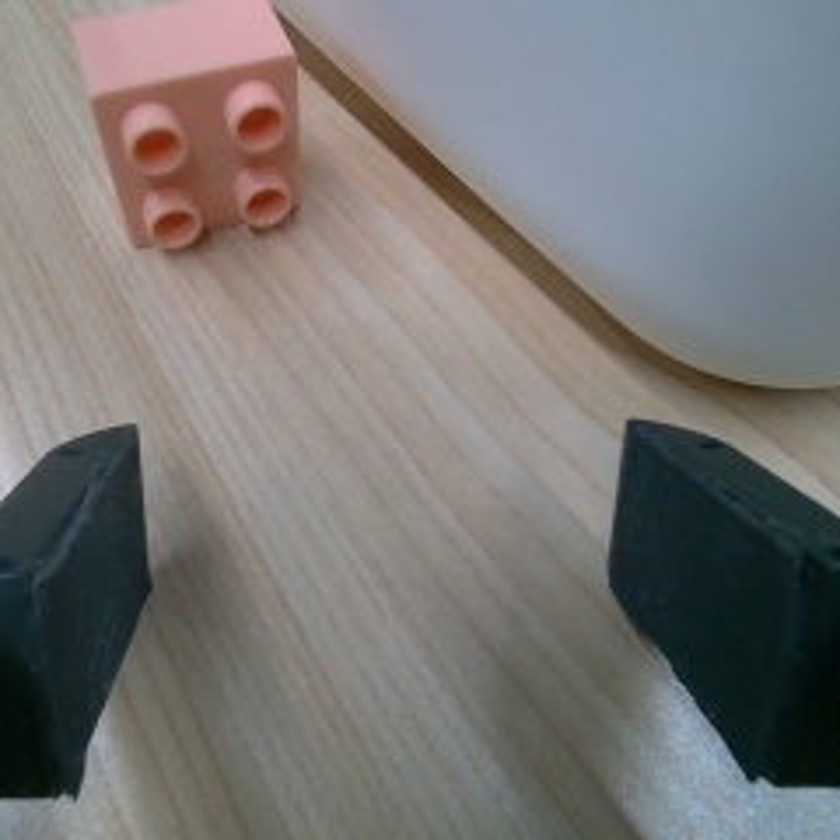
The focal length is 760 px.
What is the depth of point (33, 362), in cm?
12.4
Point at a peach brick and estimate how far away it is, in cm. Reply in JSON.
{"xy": [190, 124], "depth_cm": 12.0}
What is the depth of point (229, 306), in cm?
13.0
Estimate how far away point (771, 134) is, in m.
0.08
